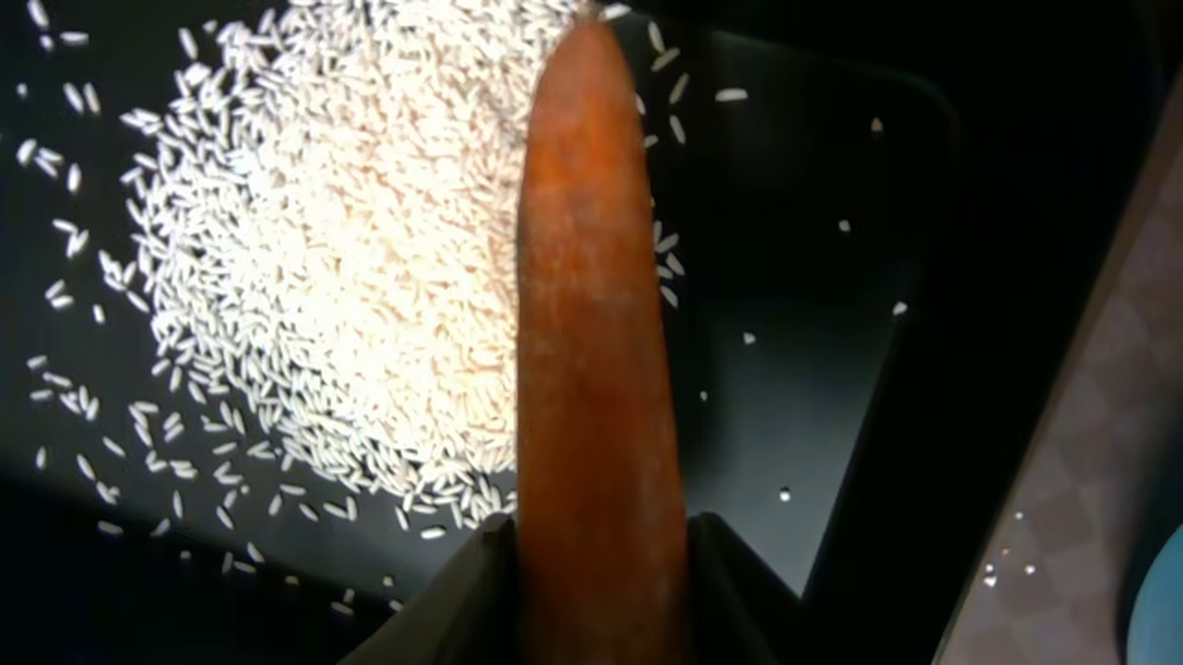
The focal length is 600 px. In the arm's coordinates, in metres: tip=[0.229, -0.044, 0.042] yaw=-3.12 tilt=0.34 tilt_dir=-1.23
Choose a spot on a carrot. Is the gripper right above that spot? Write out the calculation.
Carrot: pixel (601, 514)
Going straight down, the gripper lands at: (590, 545)
Error right in the image ≈ 0.003 m
Error up in the image ≈ 0.012 m
Image right, in the arm's axes = (cos(yaw), sin(yaw)) = (cos(-3.12), sin(-3.12)) = (-1.000, -0.022)
Image up, in the arm's axes = (-sin(yaw), cos(yaw)) = (0.022, -1.000)
Move = error right × image right + error up × image up = 0.003 × (-1.000, -0.022) + 0.012 × (0.022, -1.000) = (-0.003, -0.012) m
Target = tip + move = (0.229, -0.044) + (-0.003, -0.012) = (0.226, -0.056) m
Distance to move = √((-0.003)² + (-0.012)²) = 0.012 m
Lined up (within 0.02 m)? 0.012 < 0.02, so yes
